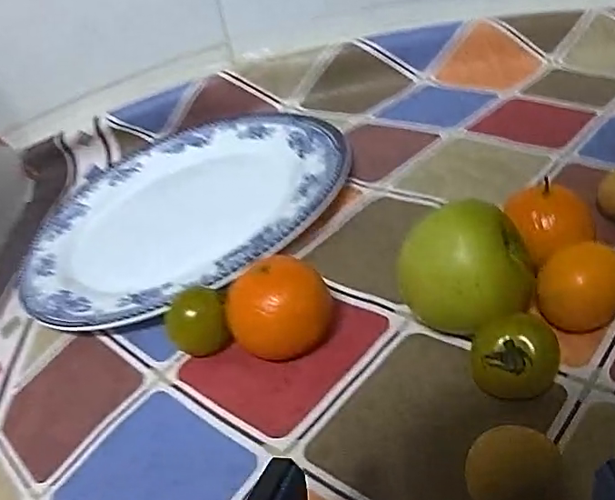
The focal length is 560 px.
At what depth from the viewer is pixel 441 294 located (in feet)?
0.61

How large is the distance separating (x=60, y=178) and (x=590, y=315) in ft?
1.43

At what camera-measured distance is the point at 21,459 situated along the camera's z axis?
21.7cm

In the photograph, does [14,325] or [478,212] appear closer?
[478,212]

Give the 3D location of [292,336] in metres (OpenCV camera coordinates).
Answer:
(-0.006, 0.032, 0.209)

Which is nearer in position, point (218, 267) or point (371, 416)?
point (371, 416)

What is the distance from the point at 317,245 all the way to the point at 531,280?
119 millimetres

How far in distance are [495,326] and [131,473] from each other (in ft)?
0.48

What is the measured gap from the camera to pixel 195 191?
364 millimetres

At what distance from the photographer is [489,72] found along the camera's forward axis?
1.382ft

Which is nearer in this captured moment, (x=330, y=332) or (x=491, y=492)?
(x=491, y=492)

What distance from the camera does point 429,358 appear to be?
0.661 ft

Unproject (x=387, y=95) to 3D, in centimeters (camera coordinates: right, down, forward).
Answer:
(5.8, -12.1, 42.4)

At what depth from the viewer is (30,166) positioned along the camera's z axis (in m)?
0.46

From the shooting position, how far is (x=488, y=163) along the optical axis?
0.31 meters

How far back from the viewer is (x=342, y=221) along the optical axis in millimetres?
292

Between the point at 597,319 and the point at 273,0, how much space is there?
370 mm
